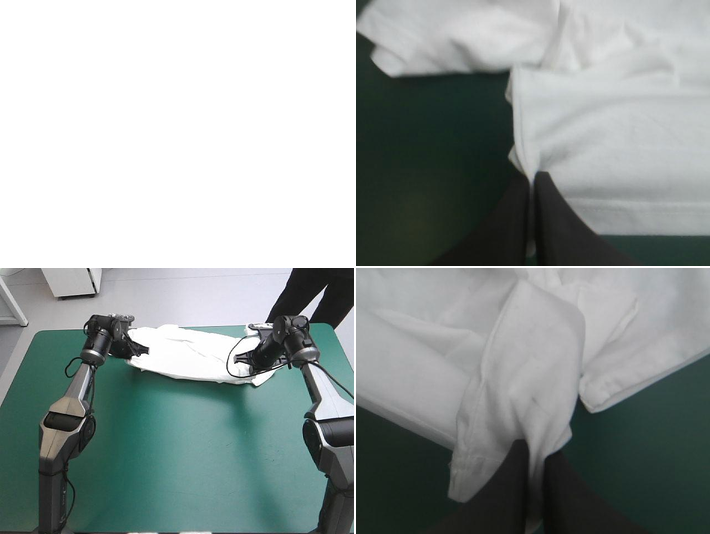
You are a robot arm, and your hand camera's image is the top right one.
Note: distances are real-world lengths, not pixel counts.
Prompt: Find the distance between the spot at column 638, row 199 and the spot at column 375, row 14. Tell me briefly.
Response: Around 0.244 m, point to point.

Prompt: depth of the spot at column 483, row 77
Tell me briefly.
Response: Roughly 0.225 m from the viewpoint.

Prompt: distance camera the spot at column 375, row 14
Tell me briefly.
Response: 0.223 m or so.

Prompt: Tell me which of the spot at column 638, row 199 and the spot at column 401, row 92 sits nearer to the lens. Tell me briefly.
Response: The spot at column 638, row 199 is the nearer one.

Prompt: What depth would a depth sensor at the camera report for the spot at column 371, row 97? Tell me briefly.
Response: 0.225 m.

